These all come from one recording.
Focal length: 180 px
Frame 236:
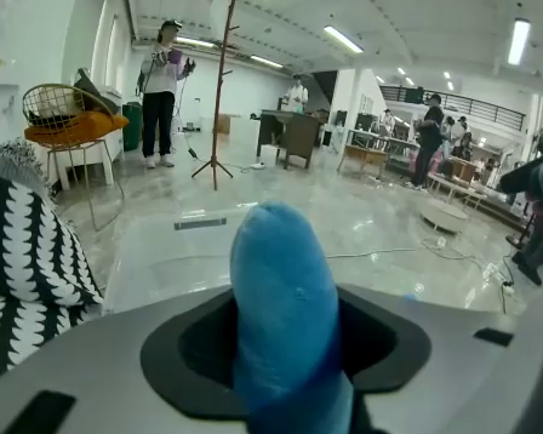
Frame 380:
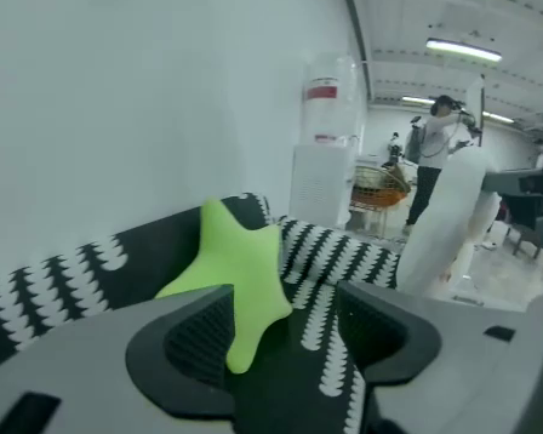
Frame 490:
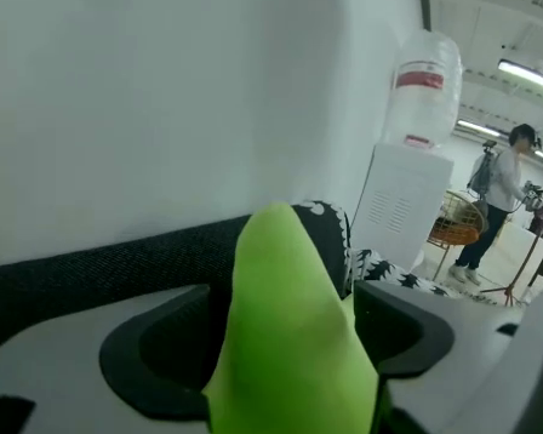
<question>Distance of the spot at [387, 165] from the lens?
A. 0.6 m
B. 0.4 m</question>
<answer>A</answer>
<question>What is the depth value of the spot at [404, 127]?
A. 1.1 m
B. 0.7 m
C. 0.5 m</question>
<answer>C</answer>
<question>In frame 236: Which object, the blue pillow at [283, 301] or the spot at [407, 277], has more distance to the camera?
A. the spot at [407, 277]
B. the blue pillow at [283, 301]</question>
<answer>A</answer>
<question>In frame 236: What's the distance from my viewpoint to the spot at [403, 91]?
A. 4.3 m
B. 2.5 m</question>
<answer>A</answer>
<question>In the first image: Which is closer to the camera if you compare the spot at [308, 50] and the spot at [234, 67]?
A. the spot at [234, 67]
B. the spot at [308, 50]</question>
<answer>B</answer>
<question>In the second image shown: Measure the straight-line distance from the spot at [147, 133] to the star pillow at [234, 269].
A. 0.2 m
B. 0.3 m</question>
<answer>B</answer>
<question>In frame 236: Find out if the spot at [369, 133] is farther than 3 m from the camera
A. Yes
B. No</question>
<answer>A</answer>
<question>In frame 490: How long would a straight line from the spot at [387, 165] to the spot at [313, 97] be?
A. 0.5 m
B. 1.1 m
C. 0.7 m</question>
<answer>A</answer>
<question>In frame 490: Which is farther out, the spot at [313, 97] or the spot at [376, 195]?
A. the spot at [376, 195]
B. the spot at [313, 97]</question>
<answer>A</answer>
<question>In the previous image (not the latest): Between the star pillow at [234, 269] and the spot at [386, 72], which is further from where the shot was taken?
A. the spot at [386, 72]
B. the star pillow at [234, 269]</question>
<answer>A</answer>
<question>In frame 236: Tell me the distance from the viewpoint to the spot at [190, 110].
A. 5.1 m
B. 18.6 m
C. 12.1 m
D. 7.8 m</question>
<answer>A</answer>
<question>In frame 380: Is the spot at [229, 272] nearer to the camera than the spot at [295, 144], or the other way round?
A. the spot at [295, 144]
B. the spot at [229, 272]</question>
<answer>B</answer>
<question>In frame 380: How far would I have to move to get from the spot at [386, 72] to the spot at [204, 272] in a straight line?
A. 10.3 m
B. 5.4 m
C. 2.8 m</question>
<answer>B</answer>
